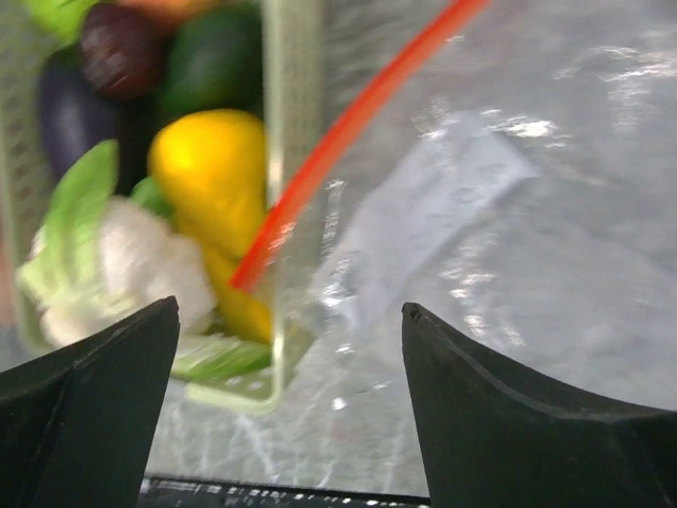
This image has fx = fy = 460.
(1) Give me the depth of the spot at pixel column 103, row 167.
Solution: ~9.0 inches
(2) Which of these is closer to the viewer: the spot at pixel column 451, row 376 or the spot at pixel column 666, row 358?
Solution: The spot at pixel column 451, row 376
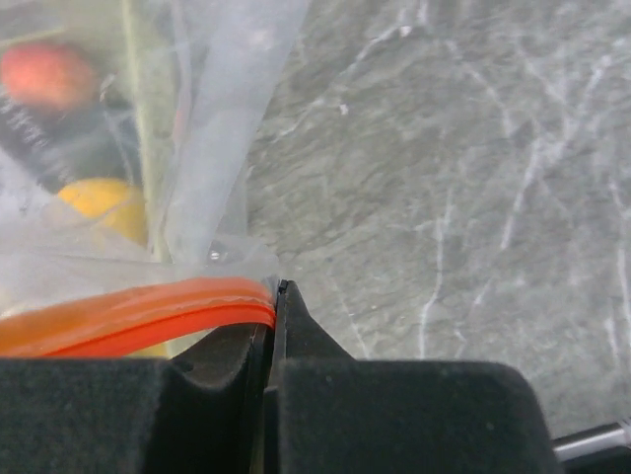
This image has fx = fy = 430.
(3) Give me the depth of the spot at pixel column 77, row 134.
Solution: ~12.5 inches
